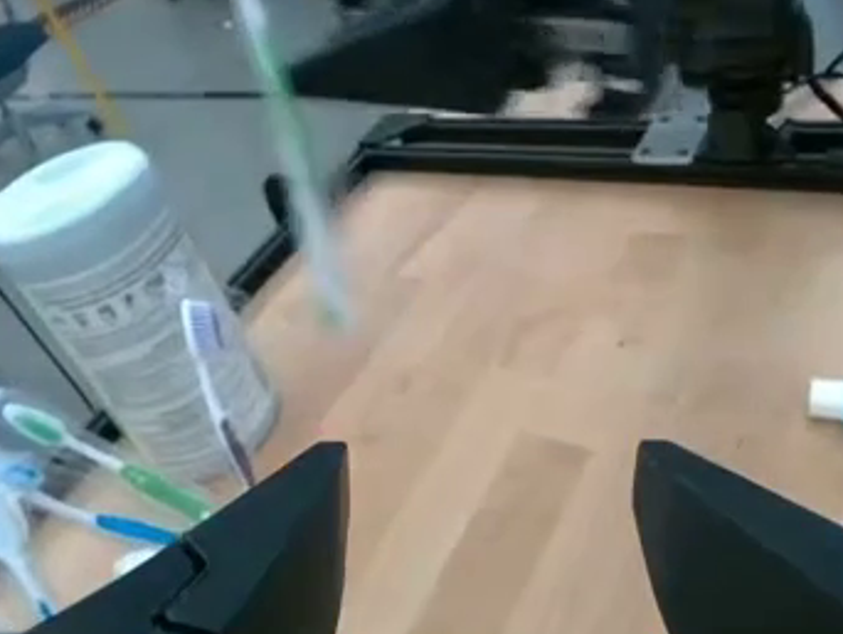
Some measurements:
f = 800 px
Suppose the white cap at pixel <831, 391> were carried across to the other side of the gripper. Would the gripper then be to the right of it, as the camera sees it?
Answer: yes
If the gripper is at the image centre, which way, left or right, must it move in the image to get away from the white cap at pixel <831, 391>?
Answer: left
